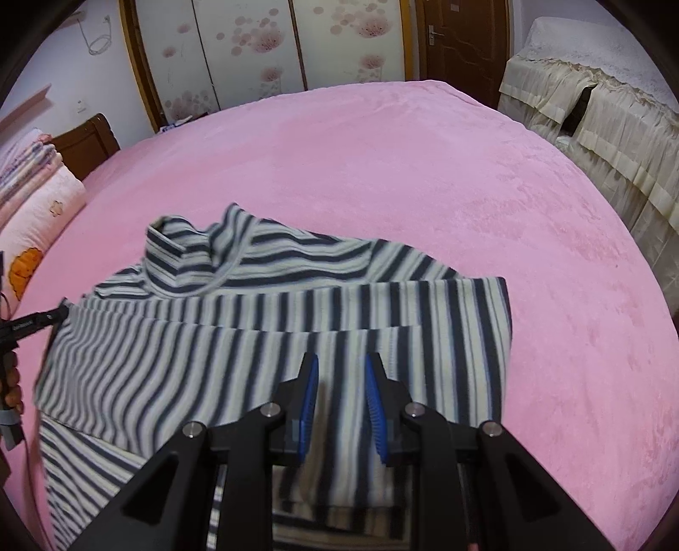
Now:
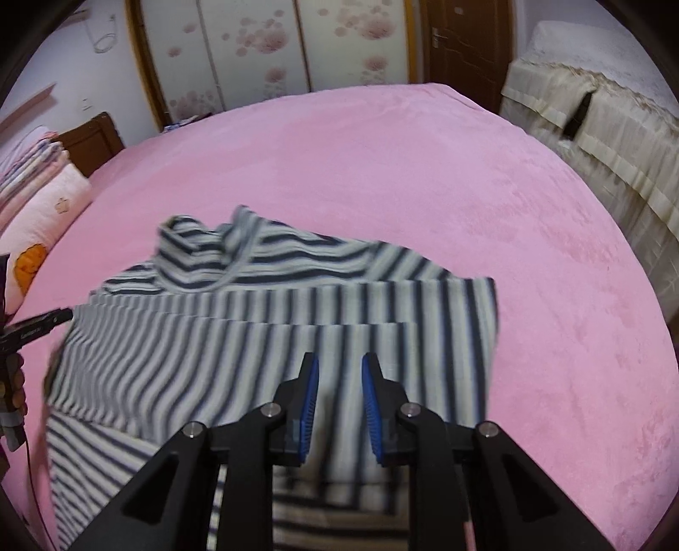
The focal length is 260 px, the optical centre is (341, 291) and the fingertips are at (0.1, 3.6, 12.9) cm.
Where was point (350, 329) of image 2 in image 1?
[349, 334]
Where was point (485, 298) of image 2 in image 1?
[496, 298]
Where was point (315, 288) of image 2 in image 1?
[310, 291]
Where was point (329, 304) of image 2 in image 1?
[326, 307]
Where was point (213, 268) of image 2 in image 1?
[202, 270]
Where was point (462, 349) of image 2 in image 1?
[473, 354]
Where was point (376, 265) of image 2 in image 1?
[376, 264]
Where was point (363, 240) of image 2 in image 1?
[363, 239]
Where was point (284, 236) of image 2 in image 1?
[276, 235]
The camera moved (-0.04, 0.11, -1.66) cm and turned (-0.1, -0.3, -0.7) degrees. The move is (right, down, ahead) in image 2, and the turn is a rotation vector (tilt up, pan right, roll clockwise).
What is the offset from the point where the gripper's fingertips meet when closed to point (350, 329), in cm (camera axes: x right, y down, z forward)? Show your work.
In image 1: (349, 334)
Lens distortion: small
With the camera's turn undone = (349, 334) rotated by (0.1, 0.3, 0.7) degrees = (350, 334)
Disparity in y = 334 - 329 = 5 px, too small to triangulate
Estimated depth ~ 17.3 cm
Right of the camera = (x - centre x) * depth / focal length = (350 - 341) * 17.3 / 260 = 0.6 cm
Down from the camera = (y - centre y) * depth / focal length = (329 - 291) * 17.3 / 260 = 2.5 cm
Offset = (right, down, depth) - fingertips = (0.6, 2.5, 17.3) - (0.1, 3.6, 12.9) = (0.5, -1.1, 4.4) cm
Would closing now pinch that exact spot? no
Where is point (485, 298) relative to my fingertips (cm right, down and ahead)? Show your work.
In image 1: (496, 298)
Lens distortion: too large to triangulate
Estimated depth ~ 16.4 cm
Right of the camera ~ 10.2 cm
Down from the camera ~ 0.5 cm
Offset = (right, down, depth) - fingertips = (10.2, 0.5, 16.4) - (0.1, 3.6, 12.9) = (10.1, -3.1, 3.5) cm
Would closing now pinch that exact spot? no
